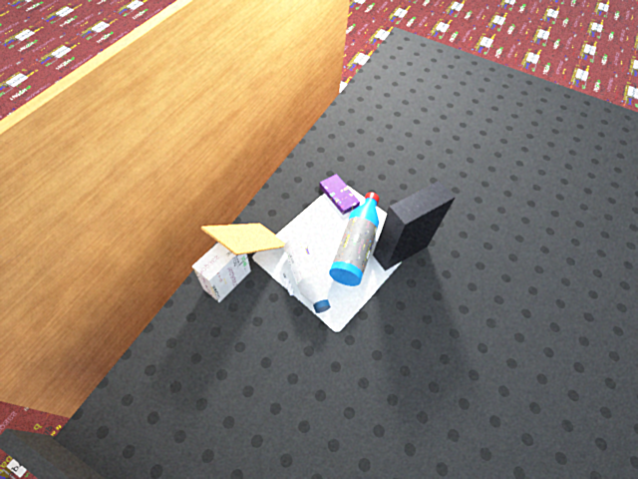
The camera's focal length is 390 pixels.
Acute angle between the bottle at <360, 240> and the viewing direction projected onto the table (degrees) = 15°
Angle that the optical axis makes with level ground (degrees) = 59°
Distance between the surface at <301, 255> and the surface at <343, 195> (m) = 0.203 m
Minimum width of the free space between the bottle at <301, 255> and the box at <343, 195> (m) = 0.106 m
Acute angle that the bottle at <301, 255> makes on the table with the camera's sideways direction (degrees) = 70°
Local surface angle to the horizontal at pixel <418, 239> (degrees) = 90°
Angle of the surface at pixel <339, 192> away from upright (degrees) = 90°
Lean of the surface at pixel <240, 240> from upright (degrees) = 42°
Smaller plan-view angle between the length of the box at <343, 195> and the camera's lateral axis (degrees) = 56°
